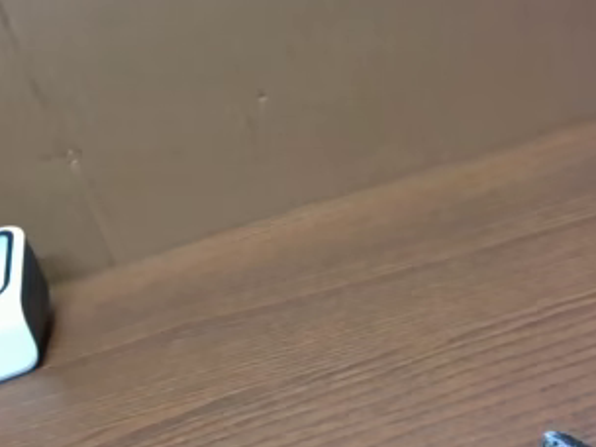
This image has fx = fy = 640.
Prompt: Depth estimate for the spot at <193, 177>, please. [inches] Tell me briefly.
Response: The camera is separated from the spot at <193, 177> by 24.8 inches.

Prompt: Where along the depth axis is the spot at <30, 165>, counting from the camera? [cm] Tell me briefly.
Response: The z-distance from the camera to the spot at <30, 165> is 60.7 centimeters.

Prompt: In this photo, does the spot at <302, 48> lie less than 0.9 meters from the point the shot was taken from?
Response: yes

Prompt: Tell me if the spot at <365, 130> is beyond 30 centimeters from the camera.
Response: yes

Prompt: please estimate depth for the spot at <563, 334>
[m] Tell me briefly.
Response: Along the camera's viewing axis, the spot at <563, 334> is 0.386 meters out.

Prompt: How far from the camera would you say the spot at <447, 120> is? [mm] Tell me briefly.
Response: The camera is separated from the spot at <447, 120> by 638 millimeters.

